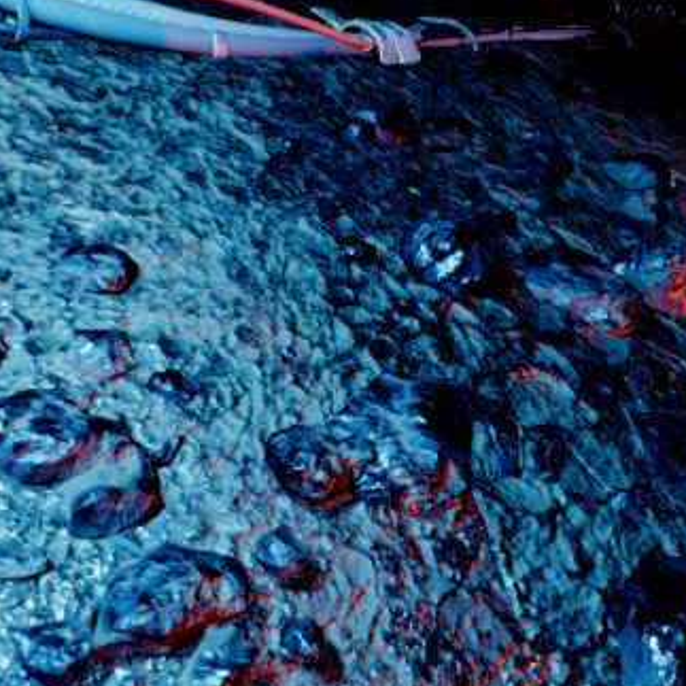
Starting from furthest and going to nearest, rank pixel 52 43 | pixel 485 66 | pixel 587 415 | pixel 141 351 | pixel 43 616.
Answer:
pixel 485 66
pixel 52 43
pixel 587 415
pixel 141 351
pixel 43 616

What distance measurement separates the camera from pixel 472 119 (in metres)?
2.33

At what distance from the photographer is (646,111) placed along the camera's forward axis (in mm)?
3027

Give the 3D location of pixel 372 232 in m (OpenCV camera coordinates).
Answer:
(0.08, -0.26, 1.66)

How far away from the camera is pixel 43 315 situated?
3.85 feet

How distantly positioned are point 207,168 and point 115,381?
679mm

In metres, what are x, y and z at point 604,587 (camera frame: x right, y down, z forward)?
(0.45, 0.42, 1.11)

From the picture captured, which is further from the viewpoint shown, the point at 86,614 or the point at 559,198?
the point at 559,198

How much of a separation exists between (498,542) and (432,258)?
2.25ft

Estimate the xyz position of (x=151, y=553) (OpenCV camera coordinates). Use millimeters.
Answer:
(-252, 281, 895)

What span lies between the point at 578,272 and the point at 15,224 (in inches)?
50.3

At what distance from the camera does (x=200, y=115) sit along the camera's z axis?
1776 mm

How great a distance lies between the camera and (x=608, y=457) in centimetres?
134

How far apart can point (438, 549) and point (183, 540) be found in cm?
40

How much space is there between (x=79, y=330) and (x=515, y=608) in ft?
2.76

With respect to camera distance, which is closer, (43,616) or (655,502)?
(43,616)

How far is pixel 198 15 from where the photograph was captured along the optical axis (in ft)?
6.76

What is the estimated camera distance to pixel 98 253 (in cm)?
128

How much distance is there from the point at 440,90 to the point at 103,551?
2.00 metres

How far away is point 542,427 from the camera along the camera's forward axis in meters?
1.34

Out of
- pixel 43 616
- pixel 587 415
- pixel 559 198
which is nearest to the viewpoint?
pixel 43 616

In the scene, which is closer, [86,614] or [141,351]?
[86,614]

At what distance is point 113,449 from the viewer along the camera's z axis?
3.31 ft
